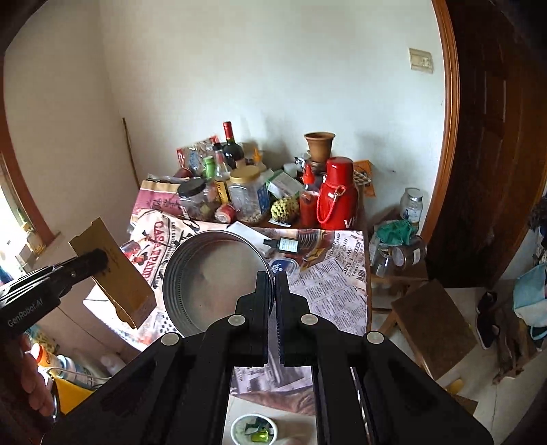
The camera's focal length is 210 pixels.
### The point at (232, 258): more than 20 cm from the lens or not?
nope

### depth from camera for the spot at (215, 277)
around 13.3 cm

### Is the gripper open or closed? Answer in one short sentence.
The gripper is open.

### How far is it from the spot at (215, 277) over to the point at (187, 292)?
around 2.2 cm

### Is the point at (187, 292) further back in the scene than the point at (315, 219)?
nope

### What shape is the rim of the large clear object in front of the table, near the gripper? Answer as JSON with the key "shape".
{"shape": "circle"}

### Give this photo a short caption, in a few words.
Cluttered table against a pale wall

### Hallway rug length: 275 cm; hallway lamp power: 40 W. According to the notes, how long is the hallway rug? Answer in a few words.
275 cm

